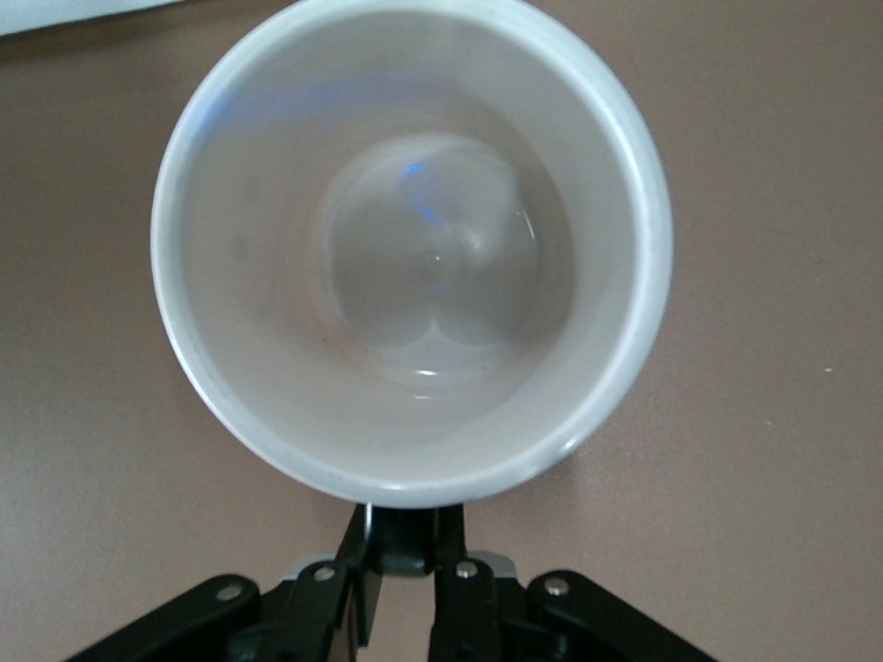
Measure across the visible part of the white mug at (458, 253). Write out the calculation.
True size ~ 9.6 cm
Edge pixels: (152, 253), (671, 253)
Size in the image = 671 - 152 = 519 px
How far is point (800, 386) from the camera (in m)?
0.178
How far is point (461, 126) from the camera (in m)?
0.157
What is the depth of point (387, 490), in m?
0.097
